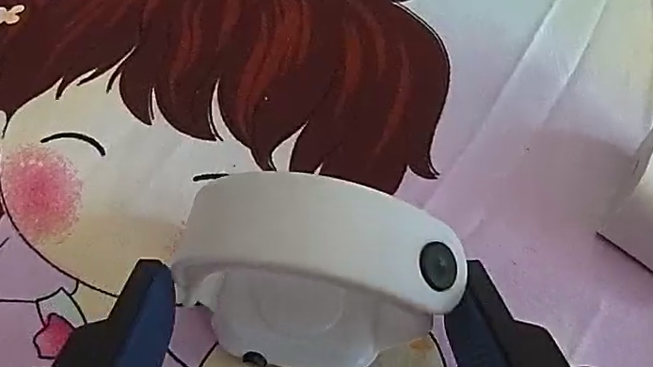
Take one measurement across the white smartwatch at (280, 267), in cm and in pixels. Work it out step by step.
Real size: about 5.5 cm
Edges: (175, 247), (458, 303)
Size in the image = sqrt((458 - 175)^2 + (303 - 247)^2) = 288 px
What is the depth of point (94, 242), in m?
0.143
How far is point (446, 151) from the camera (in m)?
0.163
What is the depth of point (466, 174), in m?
0.158
